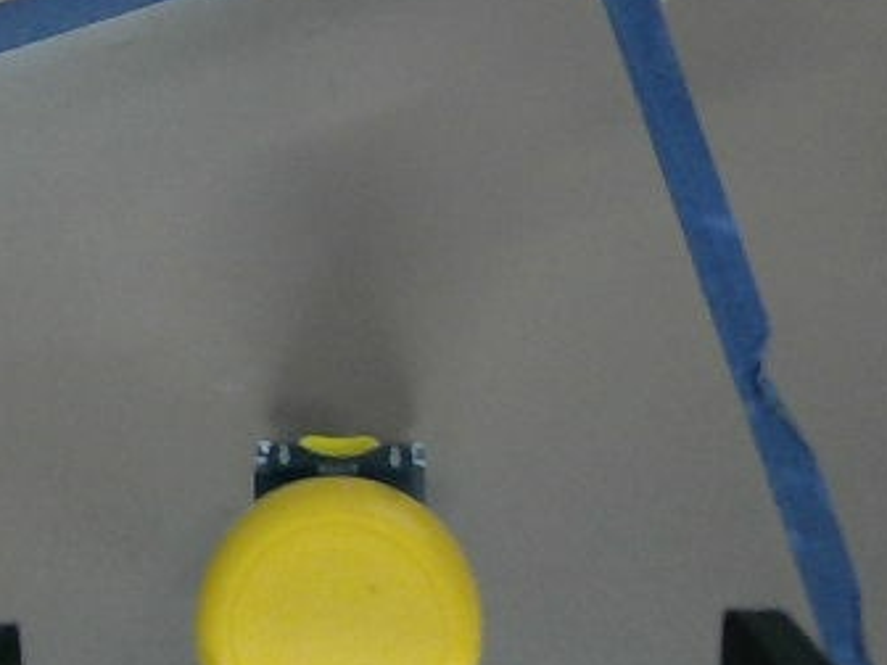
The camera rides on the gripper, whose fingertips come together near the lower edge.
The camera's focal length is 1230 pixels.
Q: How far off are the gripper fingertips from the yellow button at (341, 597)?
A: 0.6 inches.
